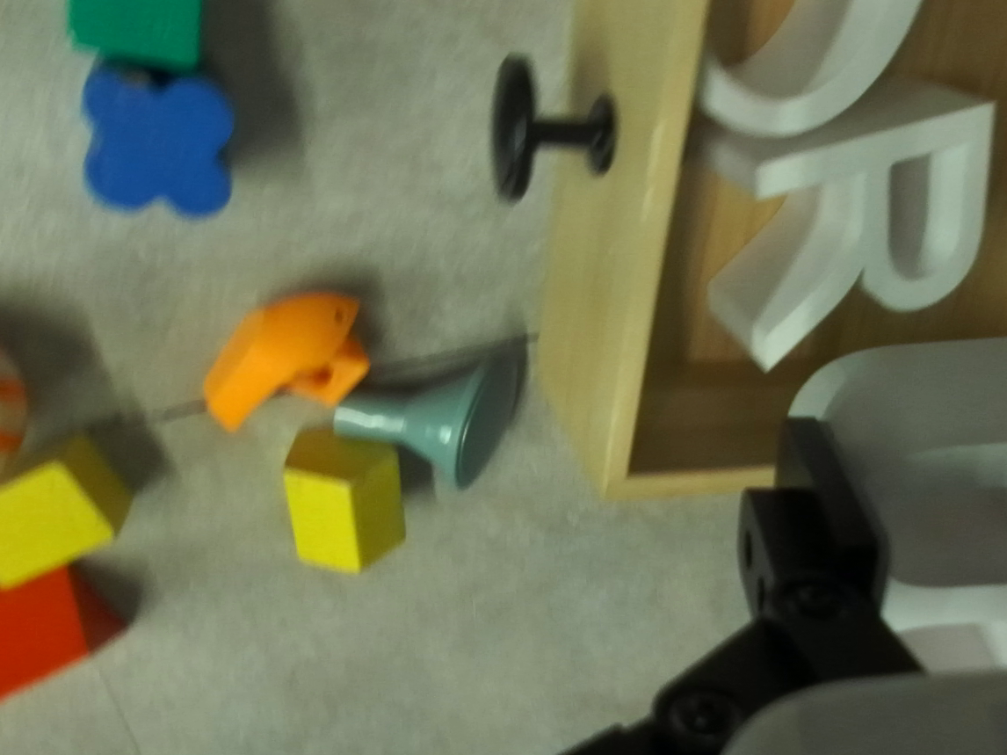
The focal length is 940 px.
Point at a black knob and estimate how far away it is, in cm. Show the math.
Location: (514, 130)
Edges: (491, 128), (616, 128)
Apparent size = 616 - 491 = 125 px
Physical size ≈ 2.8 cm
Depth = focal length * physical size / apparent size = 940 * 2.8 / 125 = 21.1 cm
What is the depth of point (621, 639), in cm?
47.3
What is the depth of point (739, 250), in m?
0.275
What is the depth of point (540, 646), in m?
0.457
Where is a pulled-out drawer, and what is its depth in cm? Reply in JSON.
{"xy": [595, 311], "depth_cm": 22.7}
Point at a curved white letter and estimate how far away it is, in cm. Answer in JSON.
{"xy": [814, 66], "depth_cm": 22.1}
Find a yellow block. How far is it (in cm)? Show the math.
Location: (343, 498)
Edges: (338, 434), (350, 572)
Apparent size = sqrt((350 - 338)^2 + (572 - 434)^2) = 139 px
Physical size ≈ 5.1 cm
Depth = focal length * physical size / apparent size = 940 * 5.1 / 139 = 34.5 cm
